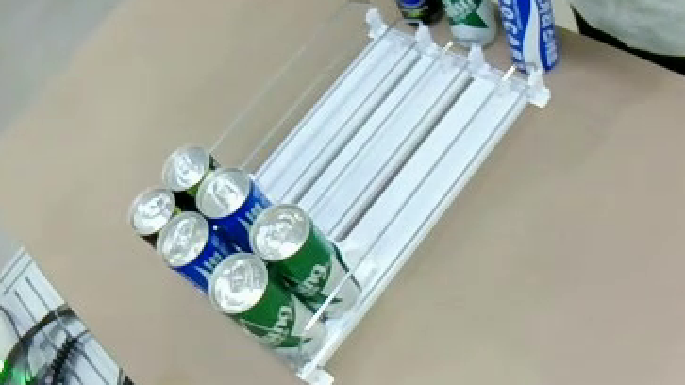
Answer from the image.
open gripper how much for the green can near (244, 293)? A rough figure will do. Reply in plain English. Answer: The estimated width of the green can near (244, 293) is 4 cm.
